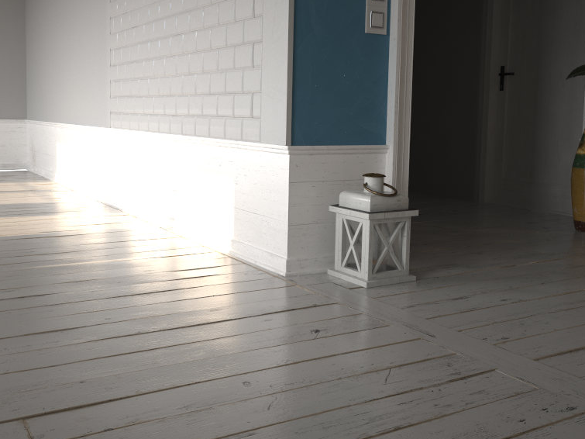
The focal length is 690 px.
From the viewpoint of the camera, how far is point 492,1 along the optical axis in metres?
5.72

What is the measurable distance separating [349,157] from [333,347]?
4.17 feet

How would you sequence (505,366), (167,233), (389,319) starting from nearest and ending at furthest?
(505,366)
(389,319)
(167,233)

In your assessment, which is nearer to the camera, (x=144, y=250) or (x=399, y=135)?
(x=399, y=135)

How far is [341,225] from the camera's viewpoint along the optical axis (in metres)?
3.13

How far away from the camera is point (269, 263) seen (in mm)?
3273

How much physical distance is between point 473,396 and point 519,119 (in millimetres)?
4258

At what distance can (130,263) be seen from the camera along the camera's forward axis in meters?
3.33

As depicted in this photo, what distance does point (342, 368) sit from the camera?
6.71 feet

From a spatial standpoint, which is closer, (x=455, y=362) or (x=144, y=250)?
(x=455, y=362)

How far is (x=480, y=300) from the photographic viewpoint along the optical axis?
2.82m

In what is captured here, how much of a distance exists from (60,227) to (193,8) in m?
1.59

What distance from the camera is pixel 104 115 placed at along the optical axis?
5.45 m

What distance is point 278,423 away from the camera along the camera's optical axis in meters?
1.68

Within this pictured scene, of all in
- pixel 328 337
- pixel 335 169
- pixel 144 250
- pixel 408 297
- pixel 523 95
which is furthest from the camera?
pixel 523 95

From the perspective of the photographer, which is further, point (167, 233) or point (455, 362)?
point (167, 233)

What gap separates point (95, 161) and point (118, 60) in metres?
1.06

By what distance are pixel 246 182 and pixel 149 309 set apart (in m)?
1.05

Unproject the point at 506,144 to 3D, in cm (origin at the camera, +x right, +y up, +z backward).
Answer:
(181, 64, -582)

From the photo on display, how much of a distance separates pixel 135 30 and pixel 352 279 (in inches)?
102

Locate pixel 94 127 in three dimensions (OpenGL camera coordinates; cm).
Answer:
(-164, 76, -561)

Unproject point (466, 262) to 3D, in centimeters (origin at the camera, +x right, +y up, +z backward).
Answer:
(89, -22, -354)

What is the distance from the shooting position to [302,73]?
306cm
